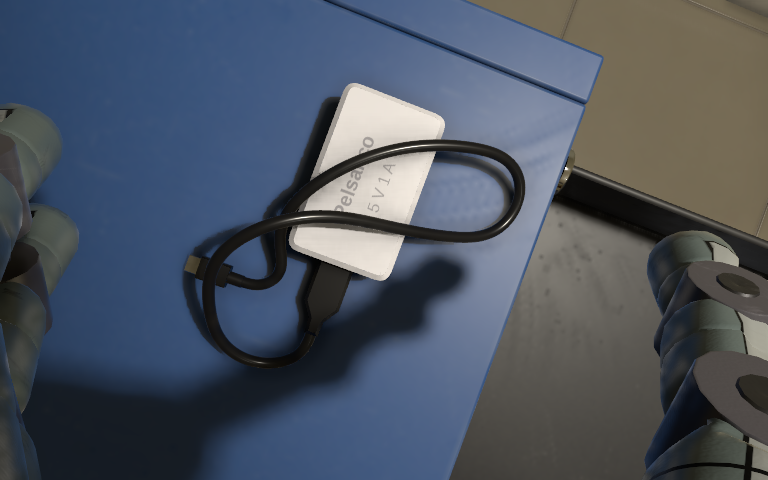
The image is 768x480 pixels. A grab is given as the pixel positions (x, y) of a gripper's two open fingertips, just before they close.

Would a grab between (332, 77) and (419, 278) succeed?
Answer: Yes

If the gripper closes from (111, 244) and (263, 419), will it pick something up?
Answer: No

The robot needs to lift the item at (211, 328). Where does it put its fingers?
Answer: [[278, 149], [416, 289]]

